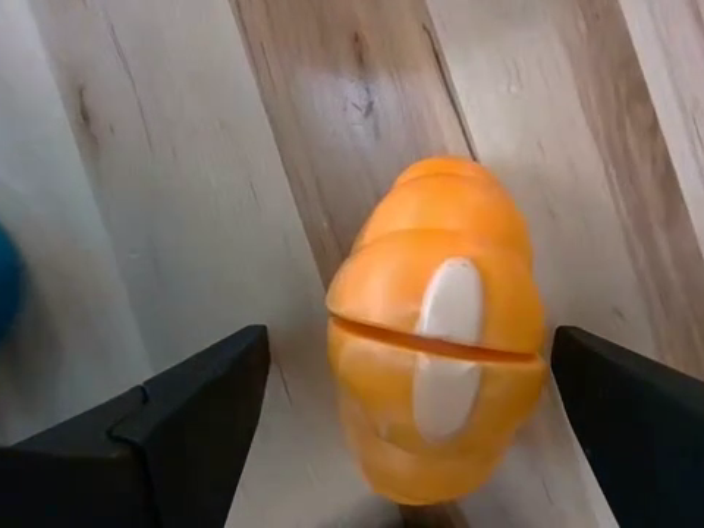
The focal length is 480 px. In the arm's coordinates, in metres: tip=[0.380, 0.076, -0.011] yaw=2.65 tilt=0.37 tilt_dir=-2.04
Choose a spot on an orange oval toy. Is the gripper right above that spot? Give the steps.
Orange oval toy: pixel (434, 298)
Going straight down, the gripper lands at: (421, 351)
Offset right in the picture: about 0.000 m
Offset up in the picture: about 0.013 m
Picture right, in the arm's axes = (cos(yaw), sin(yaw)) = (cos(2.65), sin(2.65)) = (-0.882, 0.472)
Picture up, in the arm's axes = (-sin(yaw), cos(yaw)) = (-0.472, -0.882)
Move = offset right * picture right + offset up * picture up = 0.000 * (-0.882, 0.472) + 0.013 * (-0.472, -0.882) = (-0.006, -0.011) m
Target = tip + move = (0.380, 0.076) + (-0.006, -0.011) = (0.374, 0.065) m
Distance to move = sqrt((-0.006)^2 + (-0.011)^2) = 0.013 m
Lined up (within 0.02 m)? 0.013 < 0.02, so yes
